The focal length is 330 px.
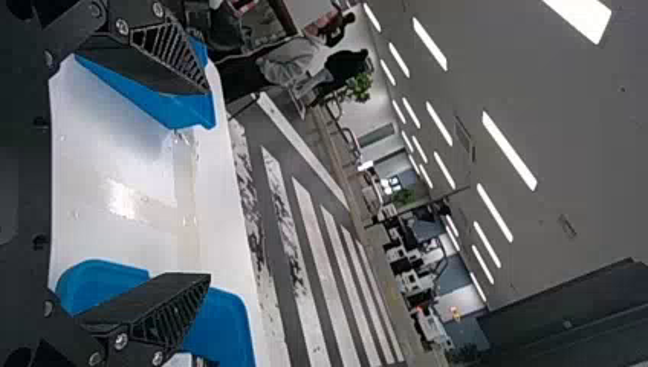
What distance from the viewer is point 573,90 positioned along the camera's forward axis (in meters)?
2.763

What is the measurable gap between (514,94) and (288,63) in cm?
274.3

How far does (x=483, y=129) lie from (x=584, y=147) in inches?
86.87

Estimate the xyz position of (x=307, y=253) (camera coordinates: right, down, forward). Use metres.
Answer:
(-0.220, 0.736, 3.438)

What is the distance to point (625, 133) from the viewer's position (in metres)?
2.411

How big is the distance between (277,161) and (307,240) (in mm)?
991

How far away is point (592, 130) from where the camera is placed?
9.002 ft

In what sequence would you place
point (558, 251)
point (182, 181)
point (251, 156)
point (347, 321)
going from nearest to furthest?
point (182, 181), point (251, 156), point (347, 321), point (558, 251)

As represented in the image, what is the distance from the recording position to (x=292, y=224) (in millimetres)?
3422

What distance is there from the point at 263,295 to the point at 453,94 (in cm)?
493.7

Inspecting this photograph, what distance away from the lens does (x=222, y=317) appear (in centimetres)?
42.4

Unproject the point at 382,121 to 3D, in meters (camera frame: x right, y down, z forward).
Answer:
(1.363, -1.540, 8.451)

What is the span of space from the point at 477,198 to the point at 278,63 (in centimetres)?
585.0

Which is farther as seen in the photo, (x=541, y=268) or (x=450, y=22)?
(x=541, y=268)

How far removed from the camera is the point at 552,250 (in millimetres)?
4555

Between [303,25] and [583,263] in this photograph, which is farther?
[583,263]

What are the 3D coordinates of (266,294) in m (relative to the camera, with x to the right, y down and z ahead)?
(-0.428, 0.770, 2.268)

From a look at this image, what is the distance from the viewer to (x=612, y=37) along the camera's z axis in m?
2.200

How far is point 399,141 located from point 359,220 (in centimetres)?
245.7

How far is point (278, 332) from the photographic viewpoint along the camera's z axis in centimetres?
220.7

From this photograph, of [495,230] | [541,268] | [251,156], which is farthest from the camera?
[495,230]

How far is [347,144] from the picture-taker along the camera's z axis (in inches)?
336.16

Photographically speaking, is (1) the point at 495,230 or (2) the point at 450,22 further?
(1) the point at 495,230
